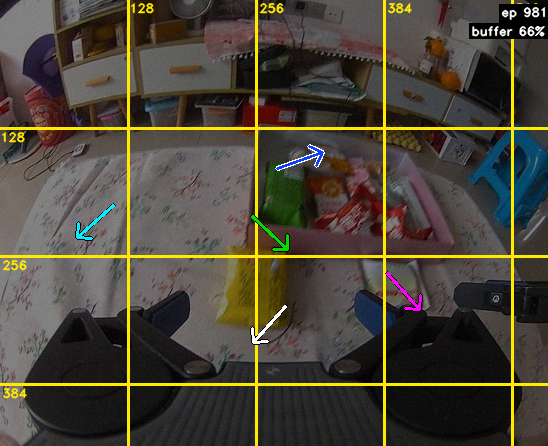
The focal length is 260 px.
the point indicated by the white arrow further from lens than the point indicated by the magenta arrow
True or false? True.
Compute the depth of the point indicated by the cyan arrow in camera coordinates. Approx. 24.8 centimeters.
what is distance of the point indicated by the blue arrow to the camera Approx. 34.3 centimeters.
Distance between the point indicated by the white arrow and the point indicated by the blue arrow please Approx. 26.4 centimeters.
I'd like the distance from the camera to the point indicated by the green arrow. Approx. 25.8 centimeters.
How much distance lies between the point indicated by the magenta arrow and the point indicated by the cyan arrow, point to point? Approx. 34.1 centimeters.
